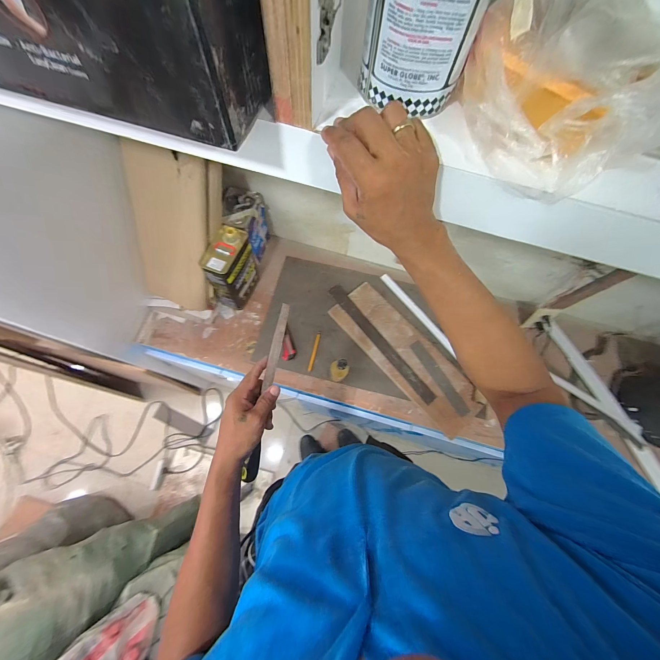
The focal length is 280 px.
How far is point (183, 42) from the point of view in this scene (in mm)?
193

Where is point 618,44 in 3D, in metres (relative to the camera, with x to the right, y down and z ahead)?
(0.225, -0.222, 0.219)

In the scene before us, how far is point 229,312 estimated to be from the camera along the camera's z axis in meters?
1.06

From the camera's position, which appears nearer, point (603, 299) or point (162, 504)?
point (603, 299)

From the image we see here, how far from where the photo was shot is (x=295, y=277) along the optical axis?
1.07 metres

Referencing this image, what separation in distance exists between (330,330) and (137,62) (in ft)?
2.88

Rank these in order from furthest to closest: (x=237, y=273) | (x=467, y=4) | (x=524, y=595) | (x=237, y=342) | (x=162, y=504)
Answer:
(x=162, y=504) → (x=237, y=342) → (x=237, y=273) → (x=467, y=4) → (x=524, y=595)

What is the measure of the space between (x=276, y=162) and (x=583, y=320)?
1.22 m

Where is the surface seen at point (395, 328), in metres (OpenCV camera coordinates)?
(0.243, -0.006, 1.047)

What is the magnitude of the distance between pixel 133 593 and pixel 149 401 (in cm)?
89.2

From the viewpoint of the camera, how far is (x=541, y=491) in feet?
0.82

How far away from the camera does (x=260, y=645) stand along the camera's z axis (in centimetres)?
21.1

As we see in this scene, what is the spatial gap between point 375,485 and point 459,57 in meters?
0.45

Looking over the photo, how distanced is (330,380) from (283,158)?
734 millimetres

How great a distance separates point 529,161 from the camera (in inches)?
10.78

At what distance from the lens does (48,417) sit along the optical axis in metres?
1.61

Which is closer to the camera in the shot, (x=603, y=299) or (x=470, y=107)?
(x=470, y=107)

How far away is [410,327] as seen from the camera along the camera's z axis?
103.6cm

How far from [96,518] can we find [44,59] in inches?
74.06

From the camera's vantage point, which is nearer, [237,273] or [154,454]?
[237,273]

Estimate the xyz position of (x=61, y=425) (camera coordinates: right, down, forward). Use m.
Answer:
(-1.537, 0.544, 1.614)

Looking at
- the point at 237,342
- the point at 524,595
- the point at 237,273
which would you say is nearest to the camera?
the point at 524,595

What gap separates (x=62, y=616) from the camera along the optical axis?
0.88 m
